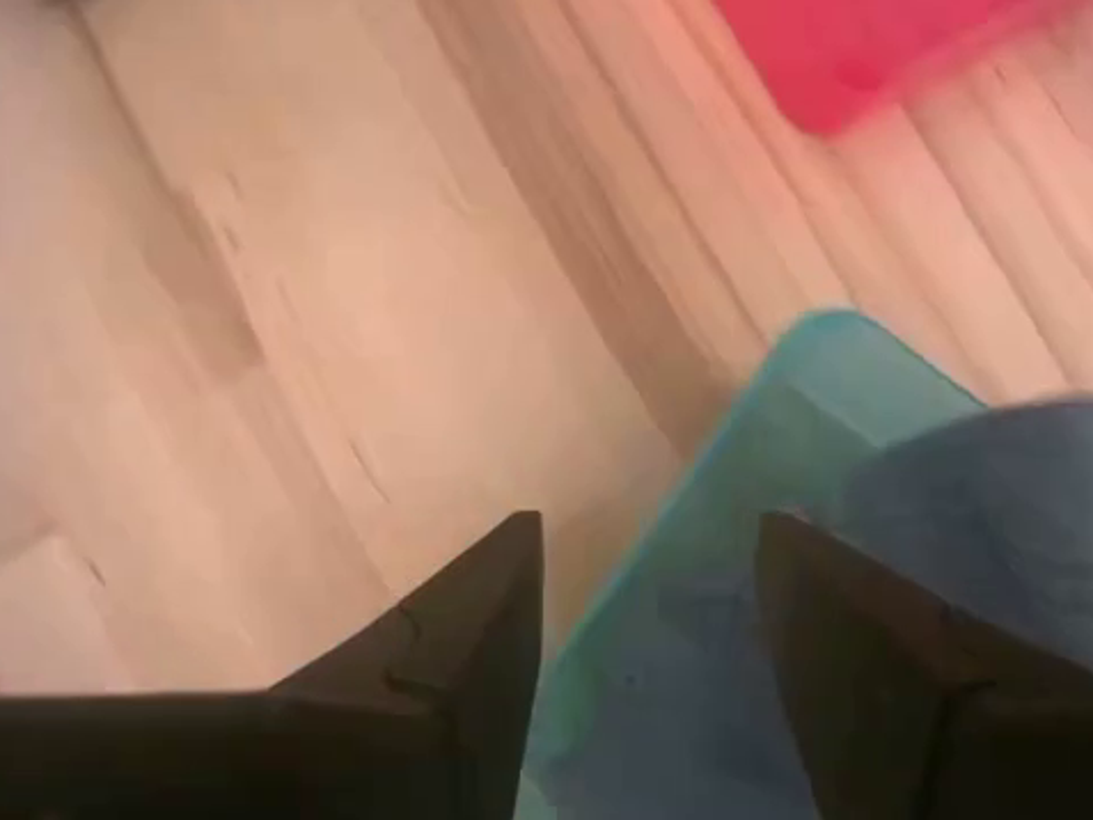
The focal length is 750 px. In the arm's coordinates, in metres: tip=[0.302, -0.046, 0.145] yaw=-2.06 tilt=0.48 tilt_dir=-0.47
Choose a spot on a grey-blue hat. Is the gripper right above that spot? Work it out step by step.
Grey-blue hat: pixel (1041, 516)
Going straight down, the gripper lands at: (624, 519)
Gap right in the picture ~ 0.090 m
Gap up in the picture ~ 0.003 m
Picture right, in the arm's axes = (cos(yaw), sin(yaw)) = (cos(-2.06), sin(-2.06)) = (-0.470, -0.883)
Picture up, in the arm's axes = (-sin(yaw), cos(yaw)) = (0.883, -0.470)
Move = gap right * picture right + gap up * picture up = 0.090 * (-0.470, -0.883) + 0.003 * (0.883, -0.470) = (-0.040, -0.081) m
Goal = tip + move = (0.302, -0.046) + (-0.040, -0.081) = (0.262, -0.127) m
Length of the move = sqrt((-0.040)**2 + (-0.081)**2) = 0.090 m
Lined up (within 0.02 m)? 0.090 >= 0.02, so no
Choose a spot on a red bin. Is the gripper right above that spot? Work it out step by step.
Red bin: pixel (894, 46)
Going straight down, the gripper lands at: (624, 519)
Gap right in the picture ~ 0.105 m
Gap up in the picture ~ 0.181 m
Picture right, in the arm's axes = (cos(yaw), sin(yaw)) = (cos(-2.06), sin(-2.06)) = (-0.470, -0.883)
Picture up, in the arm's axes = (-sin(yaw), cos(yaw)) = (0.883, -0.470)
Move = gap right * picture right + gap up * picture up = 0.105 * (-0.470, -0.883) + 0.181 * (0.883, -0.470) = (0.110, -0.178) m
Goal = tip + move = (0.302, -0.046) + (0.110, -0.178) = (0.412, -0.224) m
Length of the move = sqrt(0.110**2 + (-0.178)**2) = 0.209 m
Lined up (within 0.02 m)? 0.209 >= 0.02, so no
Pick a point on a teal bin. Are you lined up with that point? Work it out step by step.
Teal bin: pixel (704, 532)
Going straight down, the gripper lands at: (624, 519)
Gap right in the picture ~ 0.020 m
Gap up in the picture ~ -0.002 m
Picture right, in the arm's axes = (cos(yaw), sin(yaw)) = (cos(-2.06), sin(-2.06)) = (-0.470, -0.883)
Picture up, in the arm's axes = (-sin(yaw), cos(yaw)) = (0.883, -0.470)
Move = gap right * picture right + gap up * picture up = 0.020 * (-0.470, -0.883) + (-0.002) * (0.883, -0.470) = (-0.011, -0.017) m
Goal = tip + move = (0.302, -0.046) + (-0.011, -0.017) = (0.291, -0.063) m
Length of the move = sqrt((-0.011)**2 + (-0.017)**2) = 0.02025 m
Lined up (within 0.02 m)? 0.02025 >= 0.02, so no
